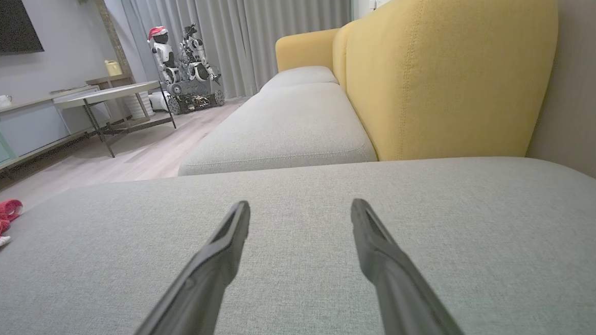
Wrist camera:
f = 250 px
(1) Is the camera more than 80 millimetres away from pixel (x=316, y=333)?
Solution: Yes
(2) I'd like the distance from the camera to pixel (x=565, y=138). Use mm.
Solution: Around 474 millimetres.
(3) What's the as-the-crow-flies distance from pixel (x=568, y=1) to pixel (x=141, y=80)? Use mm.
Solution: Looks like 4276 millimetres.
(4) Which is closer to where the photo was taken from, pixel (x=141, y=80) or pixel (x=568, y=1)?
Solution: pixel (x=568, y=1)
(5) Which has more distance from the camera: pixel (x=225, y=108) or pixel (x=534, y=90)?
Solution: The farther one is pixel (x=225, y=108).
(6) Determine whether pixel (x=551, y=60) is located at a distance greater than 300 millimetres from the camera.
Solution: Yes
